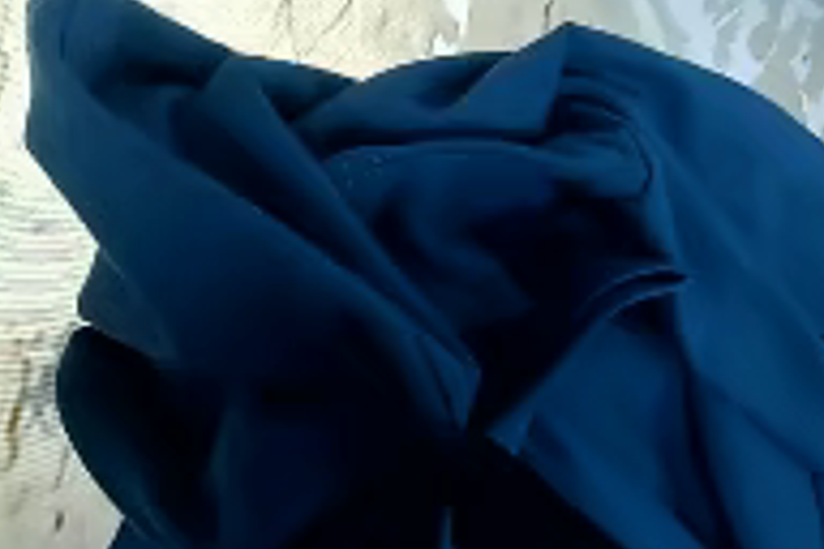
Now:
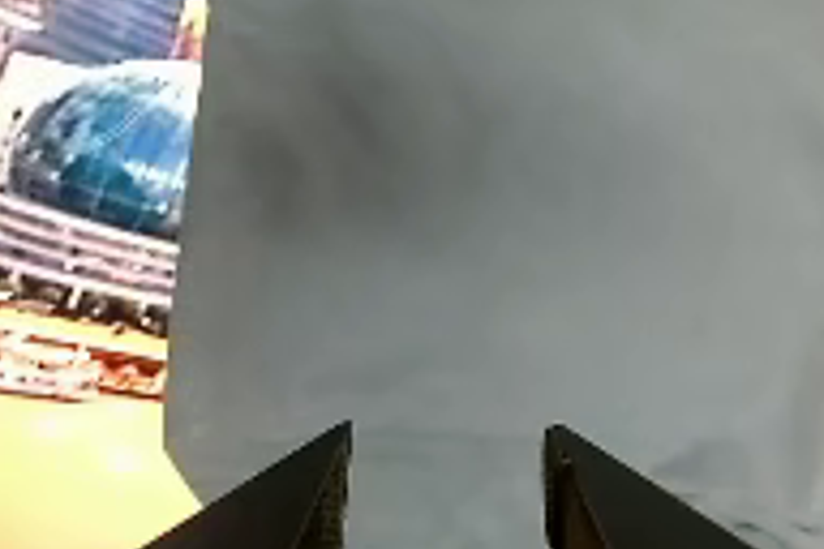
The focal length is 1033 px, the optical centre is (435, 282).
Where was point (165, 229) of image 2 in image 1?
out of view
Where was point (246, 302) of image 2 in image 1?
out of view
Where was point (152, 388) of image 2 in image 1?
out of view
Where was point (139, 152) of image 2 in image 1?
out of view
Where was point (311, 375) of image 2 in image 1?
out of view
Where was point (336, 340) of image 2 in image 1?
out of view
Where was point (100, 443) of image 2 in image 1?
out of view
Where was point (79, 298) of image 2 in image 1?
out of view
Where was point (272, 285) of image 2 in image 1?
out of view
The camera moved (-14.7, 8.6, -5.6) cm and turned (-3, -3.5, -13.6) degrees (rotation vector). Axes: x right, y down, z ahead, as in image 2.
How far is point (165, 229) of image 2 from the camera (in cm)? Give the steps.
Same point in image 1: out of view, so can't triangulate
Depth by eye ~ 26.9 cm
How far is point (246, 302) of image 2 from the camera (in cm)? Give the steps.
Same point in image 1: out of view, so can't triangulate
Depth by eye ~ 28.7 cm
